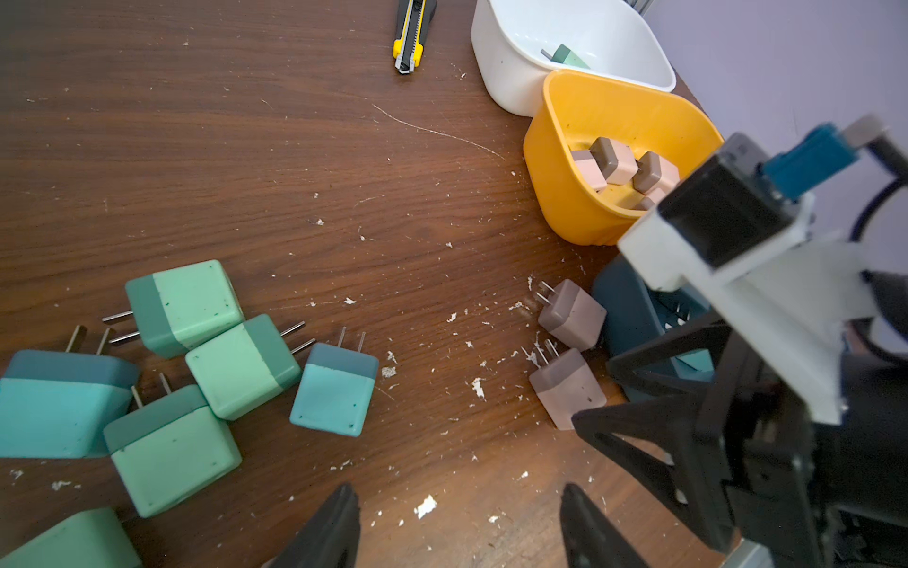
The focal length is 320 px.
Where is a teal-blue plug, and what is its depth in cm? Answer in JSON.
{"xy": [335, 388], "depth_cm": 18.9}
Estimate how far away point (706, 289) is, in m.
0.12
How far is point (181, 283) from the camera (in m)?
0.18
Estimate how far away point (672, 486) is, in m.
0.16
